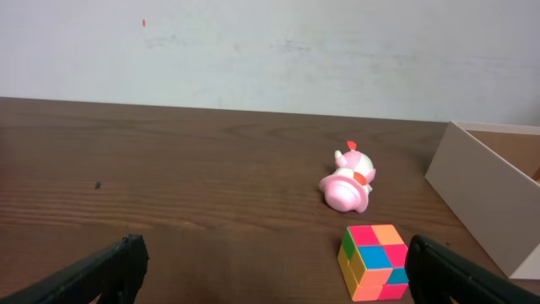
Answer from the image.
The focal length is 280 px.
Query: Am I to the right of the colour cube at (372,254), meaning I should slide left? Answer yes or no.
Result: no
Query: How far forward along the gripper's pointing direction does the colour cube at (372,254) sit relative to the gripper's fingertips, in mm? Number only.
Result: 109
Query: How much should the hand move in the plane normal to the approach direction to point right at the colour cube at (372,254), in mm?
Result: right by 91 / down by 117
